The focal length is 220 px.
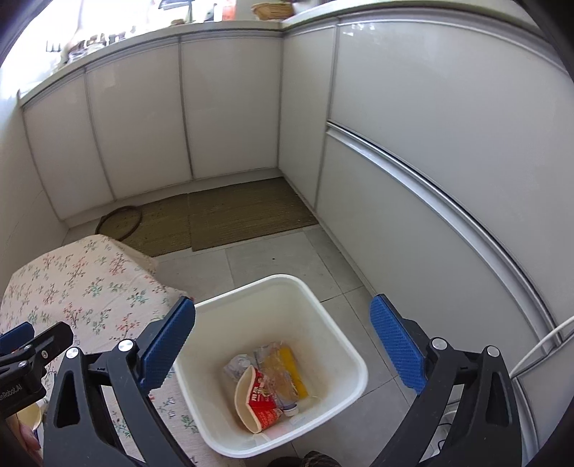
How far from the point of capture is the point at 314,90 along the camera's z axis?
56.3 cm

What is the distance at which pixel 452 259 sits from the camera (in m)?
0.294

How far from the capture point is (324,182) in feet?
2.181

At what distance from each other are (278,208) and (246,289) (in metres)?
0.635

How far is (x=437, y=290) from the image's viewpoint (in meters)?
0.332

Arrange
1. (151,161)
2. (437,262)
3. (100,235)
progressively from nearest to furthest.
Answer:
(437,262)
(100,235)
(151,161)

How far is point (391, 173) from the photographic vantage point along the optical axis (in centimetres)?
39.2

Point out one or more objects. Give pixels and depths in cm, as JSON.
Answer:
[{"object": "crumpled silver scrap", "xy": [238, 364], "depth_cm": 42.2}, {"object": "yellow wrapper", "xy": [293, 369], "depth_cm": 43.2}, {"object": "crushed red-and-white paper cup", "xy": [256, 402], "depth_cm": 34.4}]

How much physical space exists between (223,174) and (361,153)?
682 mm

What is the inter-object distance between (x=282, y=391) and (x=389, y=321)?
41.9 cm

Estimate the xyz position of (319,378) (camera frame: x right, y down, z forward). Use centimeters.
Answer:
(7.5, 28.3, 37.6)

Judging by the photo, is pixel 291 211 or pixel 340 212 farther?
pixel 291 211

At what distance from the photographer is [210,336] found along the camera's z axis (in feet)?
1.113

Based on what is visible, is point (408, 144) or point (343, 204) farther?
point (343, 204)

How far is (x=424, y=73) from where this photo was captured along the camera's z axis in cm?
23.5

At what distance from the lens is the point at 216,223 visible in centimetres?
84.3

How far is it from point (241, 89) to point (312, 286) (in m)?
0.780

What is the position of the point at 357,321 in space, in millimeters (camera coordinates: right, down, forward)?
(209, 233, 562)
